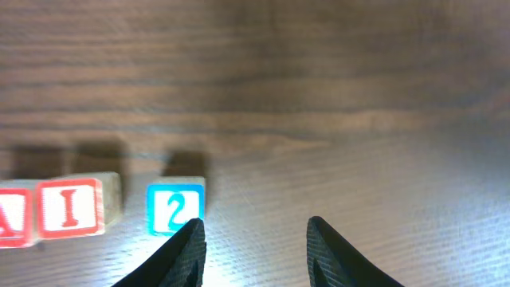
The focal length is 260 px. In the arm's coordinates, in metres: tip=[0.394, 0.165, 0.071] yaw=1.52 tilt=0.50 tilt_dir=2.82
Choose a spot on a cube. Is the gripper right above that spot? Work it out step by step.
Cube: pixel (18, 231)
Spot straight below the gripper: (235, 199)
Gap right in the image ≈ -0.111 m
Gap up in the image ≈ -0.010 m
Image right, in the arm's axes = (cos(yaw), sin(yaw)) = (cos(1.52), sin(1.52)) = (0.051, 0.999)
Image up, in the arm's axes = (-sin(yaw), cos(yaw)) = (-0.999, 0.051)
Move = gap right · image right + gap up · image up = -0.111 · (0.051, 0.999) + (-0.010) · (-0.999, 0.051) = (0.004, -0.111) m
New position = tip + move = (0.394, 0.165) + (0.004, -0.111) = (0.398, 0.054) m
Distance to move = √(0.004² + (-0.111)²) = 0.111 m
Lined up (within 0.02 m)? 0.111 ≥ 0.02, so no
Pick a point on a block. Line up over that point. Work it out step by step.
Block: pixel (176, 194)
Spot straight below the gripper: (235, 199)
Gap right in the image ≈ -0.034 m
Gap up in the image ≈ 0.008 m
Image right, in the arm's axes = (cos(yaw), sin(yaw)) = (cos(1.52), sin(1.52)) = (0.051, 0.999)
Image up, in the arm's axes = (-sin(yaw), cos(yaw)) = (-0.999, 0.051)
Move = gap right · image right + gap up · image up = -0.034 · (0.051, 0.999) + 0.008 · (-0.999, 0.051) = (-0.010, -0.034) m
New position = tip + move = (0.394, 0.165) + (-0.010, -0.034) = (0.384, 0.131) m
Distance to move = √((-0.010)² + (-0.034)²) = 0.035 m
Already lined up (within 0.02 m)? 0.035 ≥ 0.02, so no
